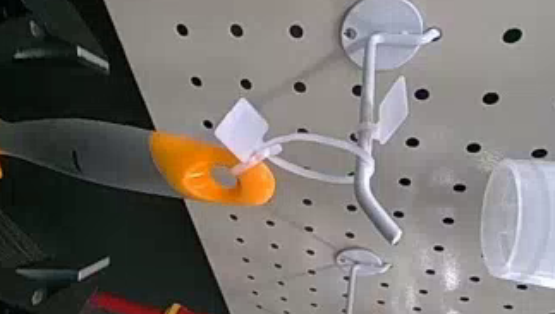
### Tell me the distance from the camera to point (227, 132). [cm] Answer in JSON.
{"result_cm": 10.7}

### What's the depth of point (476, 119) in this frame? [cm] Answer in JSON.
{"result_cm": 17.5}

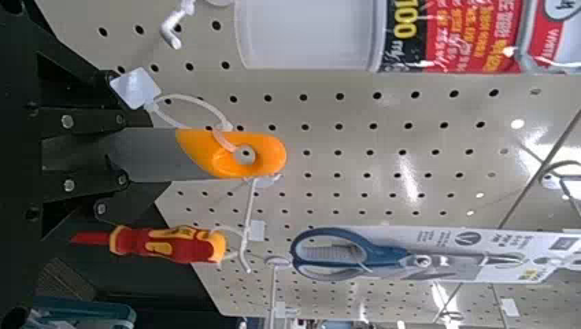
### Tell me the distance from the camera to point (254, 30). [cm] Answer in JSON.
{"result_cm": 11.0}

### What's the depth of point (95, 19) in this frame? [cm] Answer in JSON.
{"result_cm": 21.0}

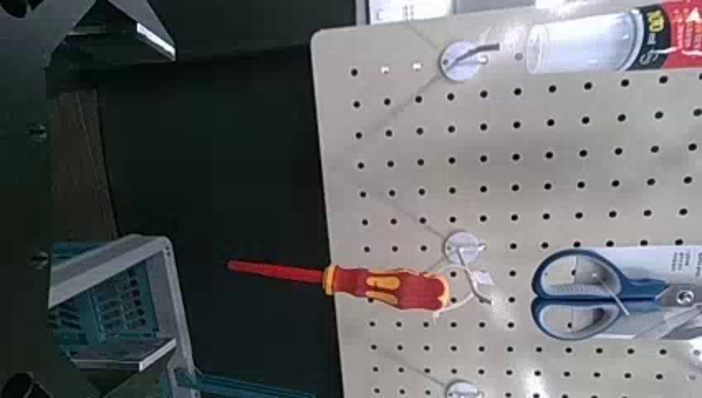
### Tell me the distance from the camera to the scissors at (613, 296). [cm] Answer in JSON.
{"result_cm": 25.5}

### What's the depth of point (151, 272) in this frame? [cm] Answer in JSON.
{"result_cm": 28.7}

